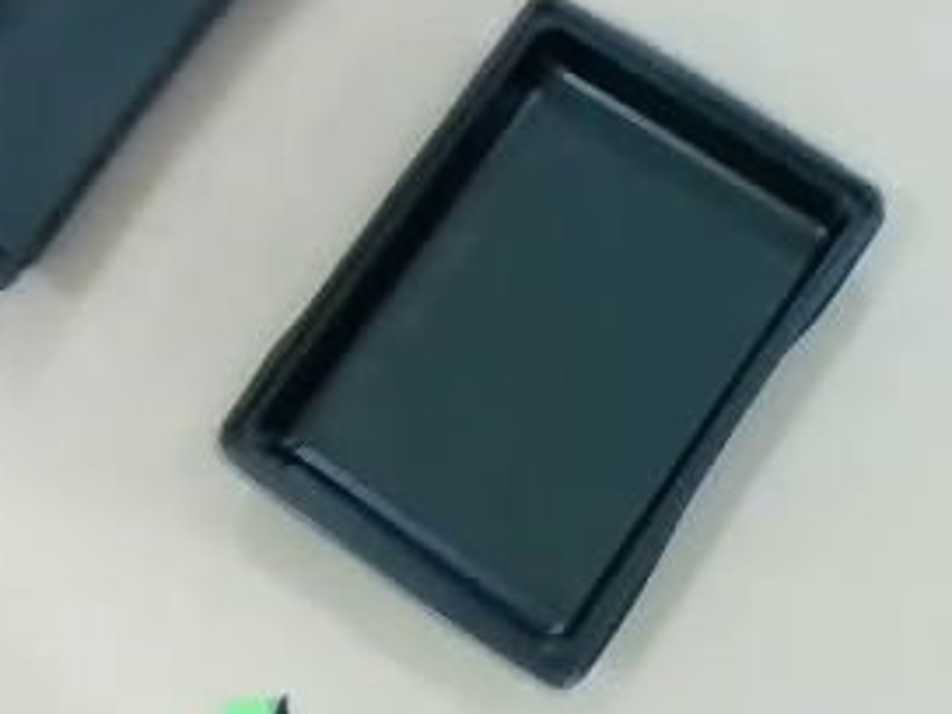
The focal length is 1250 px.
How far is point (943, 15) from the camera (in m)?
0.43
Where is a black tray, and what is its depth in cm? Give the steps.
Position in the image: (505, 397)
Opposite edges: (390, 572), (707, 85)
Span in the image = √((707 - 390)² + (572 - 85)²) = 581 px
Physical span ≈ 18.6 cm
Distance = focal length · physical span / span in the image = 1250 · 18.6 / 581 = 40.0 cm
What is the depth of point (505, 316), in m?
0.42
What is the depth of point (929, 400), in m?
0.41
